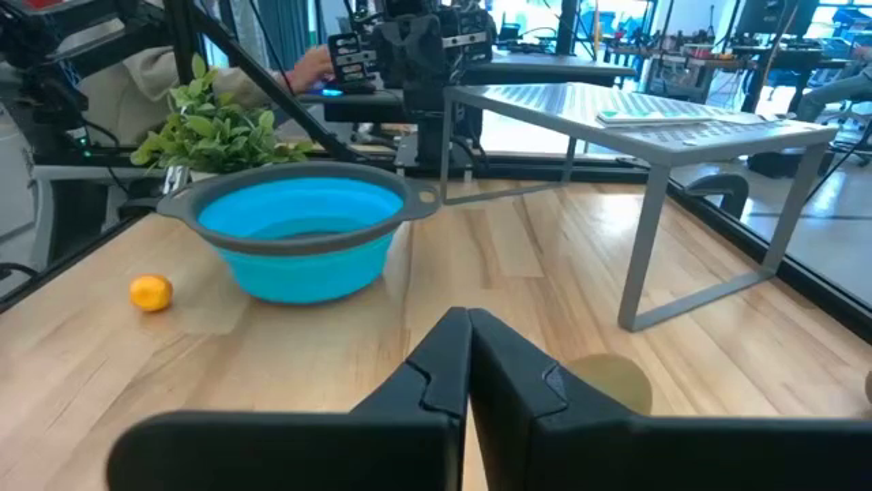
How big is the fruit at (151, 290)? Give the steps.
Real size ≈ 3.0 cm
Endpoints: (151, 274), (151, 311)
Size in pixels = 311 − 274 = 37 px
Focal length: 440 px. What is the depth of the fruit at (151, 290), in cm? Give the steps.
Depth = focal length × real size ÷ size in pixels = 440 × 3.0 ÷ 37 = 35.7 cm
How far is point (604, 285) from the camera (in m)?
0.434
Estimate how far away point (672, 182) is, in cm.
67.6
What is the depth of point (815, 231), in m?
2.707
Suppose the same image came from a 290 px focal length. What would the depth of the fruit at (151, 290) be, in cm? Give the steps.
Depth = focal length × real size ÷ size in pixels = 290 × 3.0 ÷ 37 = 23.5 cm
